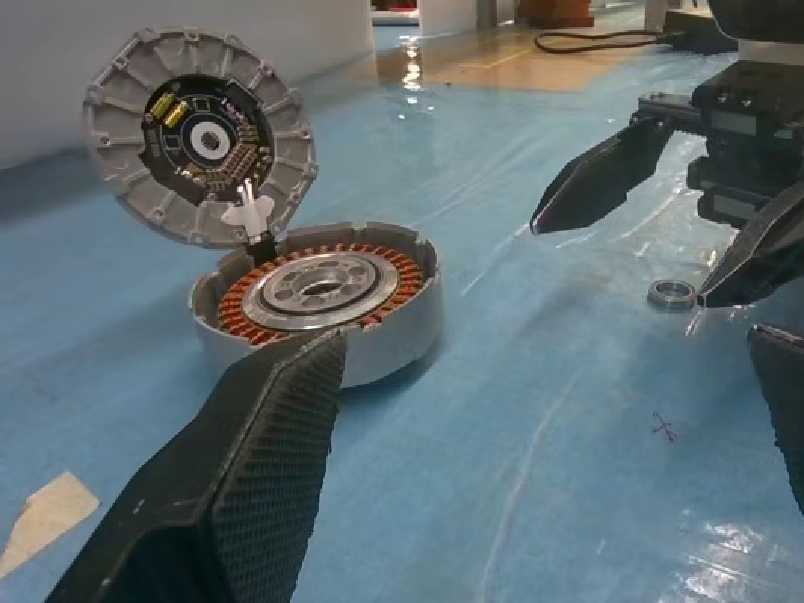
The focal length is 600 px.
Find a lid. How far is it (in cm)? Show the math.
Position in the image: (189, 117)
Edges: (135, 216), (266, 63)
Apparent size = sqrt((266 - 135)^2 + (216 - 63)^2) = 201 px
True size ≈ 8.3 cm
Distance = focal length * true size / apparent size = 600 * 8.3 / 201 = 24.8 cm
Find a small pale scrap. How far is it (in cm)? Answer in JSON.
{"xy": [65, 502], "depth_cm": 19.0}
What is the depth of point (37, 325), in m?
0.290
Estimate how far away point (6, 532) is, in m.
0.182
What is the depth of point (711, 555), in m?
0.159
